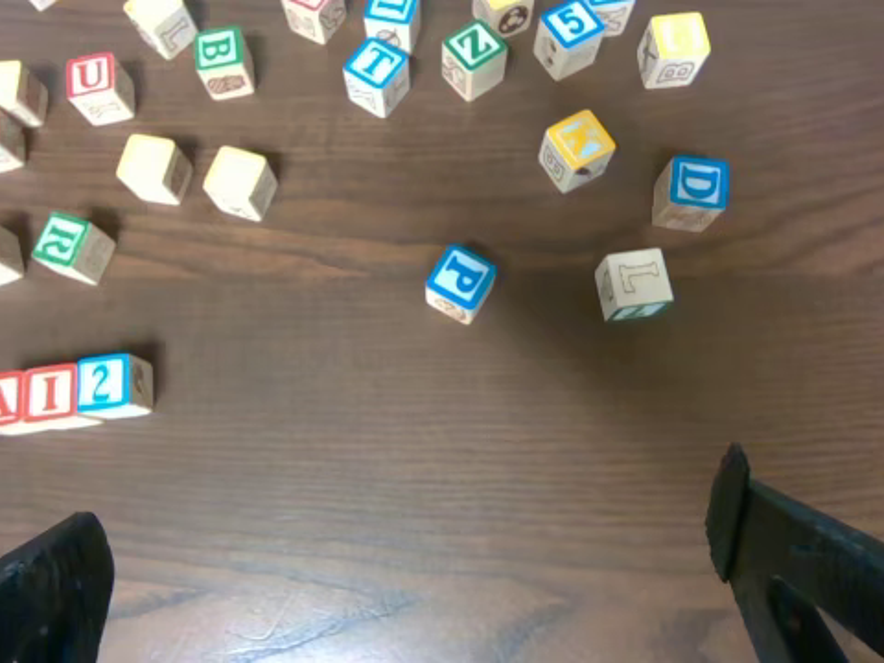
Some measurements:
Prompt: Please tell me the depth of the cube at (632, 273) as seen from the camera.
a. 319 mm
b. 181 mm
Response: a

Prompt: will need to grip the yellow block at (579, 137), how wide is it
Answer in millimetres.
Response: 29 mm

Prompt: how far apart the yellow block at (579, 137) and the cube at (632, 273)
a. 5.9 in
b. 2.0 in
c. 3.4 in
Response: c

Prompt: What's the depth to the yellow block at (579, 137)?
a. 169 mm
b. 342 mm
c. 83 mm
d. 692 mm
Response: b

